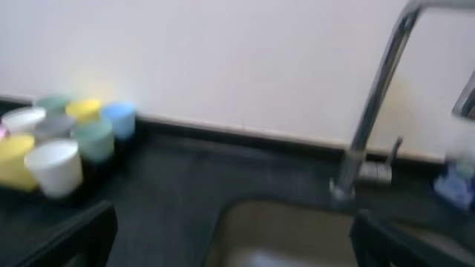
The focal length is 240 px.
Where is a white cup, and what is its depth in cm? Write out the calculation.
Position in the image: (52, 160)
Edges: (44, 143), (74, 189)
Size in pixels = sqrt((74 - 44)^2 + (189 - 143)^2) = 55 px
Actual size: about 10.0 cm
Depth = focal length * actual size / size in pixels = 240 * 10.0 / 55 = 43.6 cm
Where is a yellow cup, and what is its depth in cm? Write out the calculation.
Position in the image: (17, 144)
Edges: (18, 135), (18, 188)
Size in pixels = 188 - 135 = 53 px
Actual size: about 9.9 cm
Depth = focal length * actual size / size in pixels = 240 * 9.9 / 53 = 44.8 cm
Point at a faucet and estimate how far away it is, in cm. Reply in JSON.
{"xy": [355, 166], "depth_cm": 42.6}
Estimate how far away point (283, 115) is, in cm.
53.1
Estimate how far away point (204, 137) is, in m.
0.587
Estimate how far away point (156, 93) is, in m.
0.573
